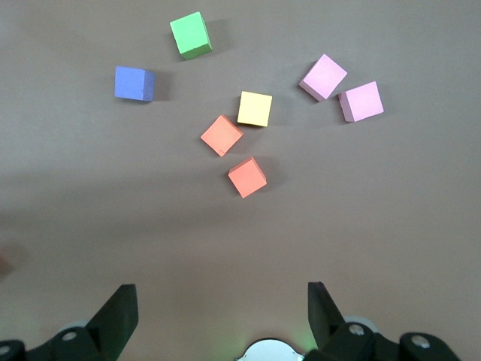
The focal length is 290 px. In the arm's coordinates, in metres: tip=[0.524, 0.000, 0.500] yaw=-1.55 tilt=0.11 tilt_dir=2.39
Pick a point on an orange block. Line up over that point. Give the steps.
Orange block: at (246, 176)
Spot straight below the gripper: (251, 169)
Offset right in the image ~ -0.010 m
Offset up in the image ~ -0.015 m
Image right, in the arm's axes = (cos(yaw), sin(yaw)) = (cos(-1.55), sin(-1.55)) = (0.021, -1.000)
Image up, in the arm's axes = (-sin(yaw), cos(yaw)) = (1.000, 0.021)
Move = offset right * image right + offset up * image up = -0.010 * (0.021, -1.000) + (-0.015) * (1.000, 0.021) = (-0.015, 0.010) m
Goal = tip + move = (0.524, 0.000) + (-0.015, 0.010) = (0.509, 0.010) m
Length of the move = sqrt((-0.015)**2 + 0.010**2) = 0.018 m
Already lined up (within 0.02 m)? 0.018 < 0.02, so yes
